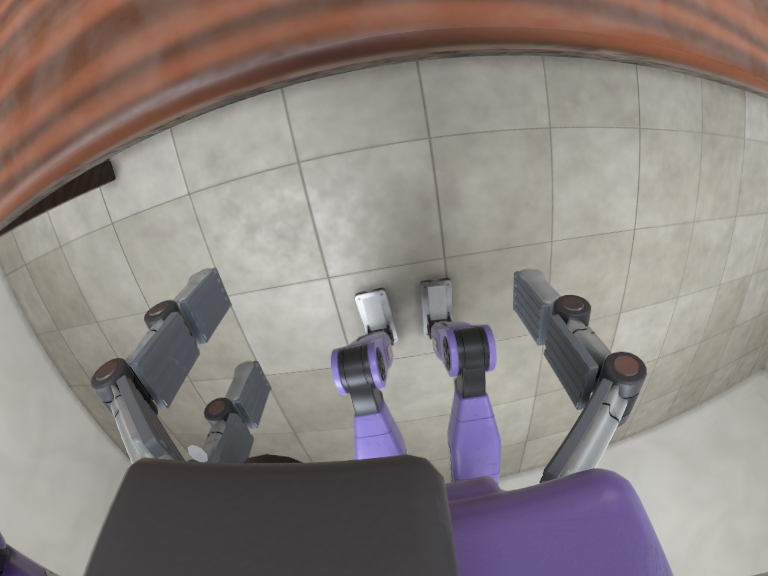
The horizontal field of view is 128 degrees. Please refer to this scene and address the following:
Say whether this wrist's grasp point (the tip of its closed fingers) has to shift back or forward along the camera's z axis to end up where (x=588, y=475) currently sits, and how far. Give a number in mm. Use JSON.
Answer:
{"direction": "back", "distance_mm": 117}

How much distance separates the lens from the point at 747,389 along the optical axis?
1.478m

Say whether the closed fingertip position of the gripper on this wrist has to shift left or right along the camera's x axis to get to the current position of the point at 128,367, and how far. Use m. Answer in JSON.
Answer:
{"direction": "left", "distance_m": 0.075}

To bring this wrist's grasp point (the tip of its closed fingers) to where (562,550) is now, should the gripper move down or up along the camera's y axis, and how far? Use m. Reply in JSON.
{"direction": "down", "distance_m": 0.019}

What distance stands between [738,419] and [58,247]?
13.053 feet

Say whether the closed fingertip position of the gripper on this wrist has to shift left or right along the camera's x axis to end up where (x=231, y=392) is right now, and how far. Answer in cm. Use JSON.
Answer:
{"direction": "left", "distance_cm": 6.8}

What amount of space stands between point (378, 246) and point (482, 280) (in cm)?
35.1

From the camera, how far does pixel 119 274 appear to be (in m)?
1.006

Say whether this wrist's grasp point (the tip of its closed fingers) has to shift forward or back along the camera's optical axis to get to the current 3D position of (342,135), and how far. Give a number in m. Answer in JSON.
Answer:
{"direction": "forward", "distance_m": 0.687}

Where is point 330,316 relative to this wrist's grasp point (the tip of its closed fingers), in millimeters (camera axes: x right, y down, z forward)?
(-171, 82, 958)

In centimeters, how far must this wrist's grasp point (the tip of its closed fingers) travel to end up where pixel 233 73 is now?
15.6

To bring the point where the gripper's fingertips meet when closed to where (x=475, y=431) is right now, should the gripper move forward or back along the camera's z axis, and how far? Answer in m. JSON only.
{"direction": "forward", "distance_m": 0.451}

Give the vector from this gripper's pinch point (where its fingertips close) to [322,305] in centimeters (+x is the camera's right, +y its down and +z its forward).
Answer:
(-19.4, 4.5, 93.7)

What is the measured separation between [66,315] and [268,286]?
1093 mm

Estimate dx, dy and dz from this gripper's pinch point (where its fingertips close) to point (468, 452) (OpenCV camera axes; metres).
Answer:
(0.169, 0.309, 0.448)

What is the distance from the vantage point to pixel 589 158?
2.850ft

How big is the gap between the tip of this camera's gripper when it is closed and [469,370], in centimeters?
50.5

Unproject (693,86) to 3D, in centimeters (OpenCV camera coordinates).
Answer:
(110.4, -71.8, 70.7)

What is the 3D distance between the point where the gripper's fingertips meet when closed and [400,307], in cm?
95.2

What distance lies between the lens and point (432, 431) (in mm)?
1425
